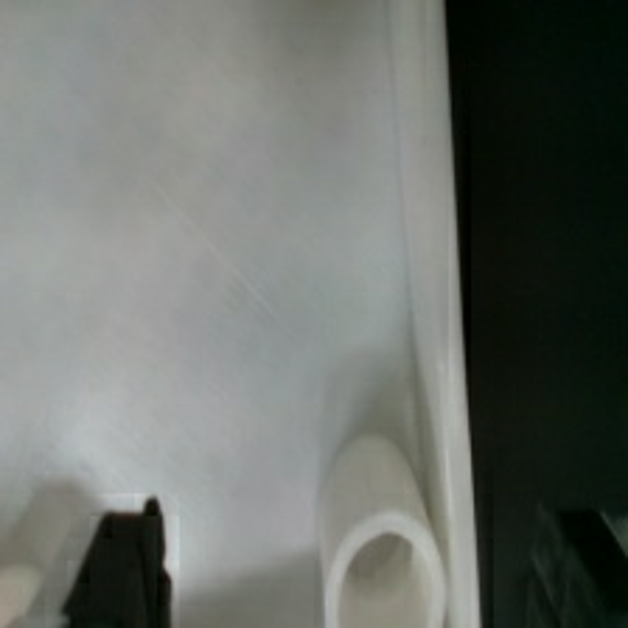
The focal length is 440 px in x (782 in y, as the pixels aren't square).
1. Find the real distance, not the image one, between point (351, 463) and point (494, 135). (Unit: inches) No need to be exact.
It's about 3 in.
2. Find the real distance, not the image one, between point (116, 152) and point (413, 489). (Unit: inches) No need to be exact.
It's about 4 in.
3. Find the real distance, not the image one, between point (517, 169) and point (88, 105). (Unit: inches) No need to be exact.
It's about 5 in.
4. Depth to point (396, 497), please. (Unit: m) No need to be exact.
Its depth is about 0.14 m.
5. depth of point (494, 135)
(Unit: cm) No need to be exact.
I'd estimate 13 cm.
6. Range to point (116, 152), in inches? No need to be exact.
I'd estimate 5 in.
